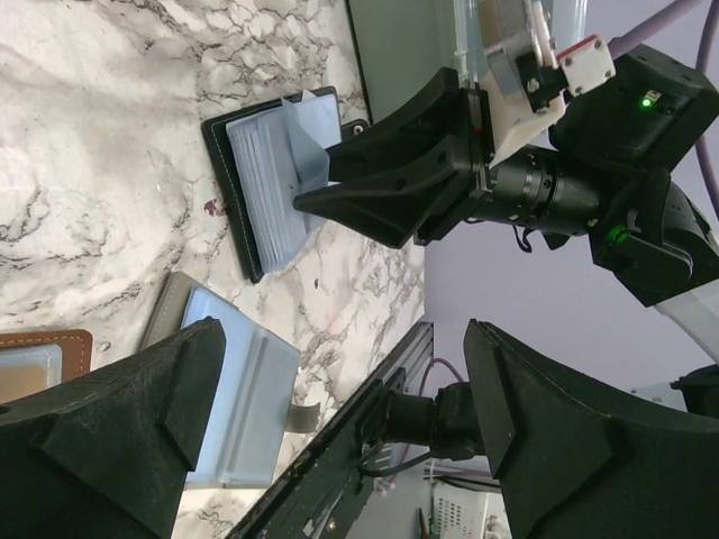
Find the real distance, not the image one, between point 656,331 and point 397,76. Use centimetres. The distance is about 62.1cm.
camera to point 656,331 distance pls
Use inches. 29.1in.
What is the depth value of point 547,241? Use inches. 13.2in from the camera.
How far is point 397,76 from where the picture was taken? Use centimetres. 45.3cm.
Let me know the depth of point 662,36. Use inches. Around 26.6in.
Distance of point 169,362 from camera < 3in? No.
